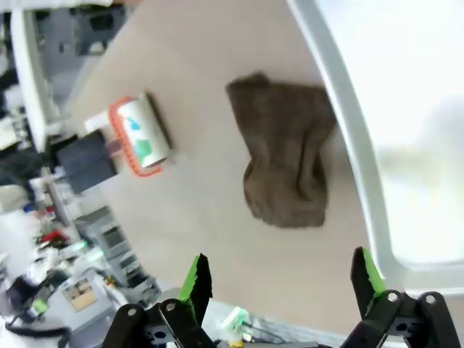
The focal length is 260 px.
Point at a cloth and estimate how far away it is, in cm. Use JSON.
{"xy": [286, 155], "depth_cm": 25.2}
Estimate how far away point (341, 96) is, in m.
0.200
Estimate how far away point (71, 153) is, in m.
0.369
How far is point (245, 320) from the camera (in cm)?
74.0
